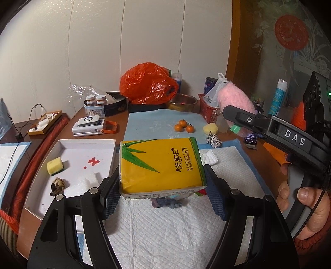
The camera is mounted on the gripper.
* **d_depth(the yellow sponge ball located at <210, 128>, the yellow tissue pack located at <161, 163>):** 43 cm.
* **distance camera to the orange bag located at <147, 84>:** 60 cm.
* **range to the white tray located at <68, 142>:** 38 cm.
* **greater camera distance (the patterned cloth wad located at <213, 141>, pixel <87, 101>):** Pixel <87, 101>.
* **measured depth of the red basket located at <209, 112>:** 60 cm.
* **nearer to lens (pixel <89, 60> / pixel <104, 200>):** Pixel <104, 200>.
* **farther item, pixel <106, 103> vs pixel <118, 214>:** Pixel <106, 103>.
